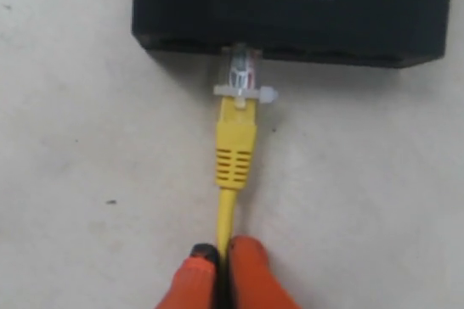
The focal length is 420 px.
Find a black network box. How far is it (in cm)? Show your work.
Position in the image: (359, 20)
Endpoints: (132, 21), (447, 21)
Apparent size = 447 − 132 = 315 px
Actual size ≈ 8.2 cm
Depth = focal length × actual size ÷ apparent size = 420 × 8.2 ÷ 315 = 10.9 cm
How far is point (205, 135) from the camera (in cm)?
13.3
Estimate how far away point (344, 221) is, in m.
0.138
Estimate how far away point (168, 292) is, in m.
0.089
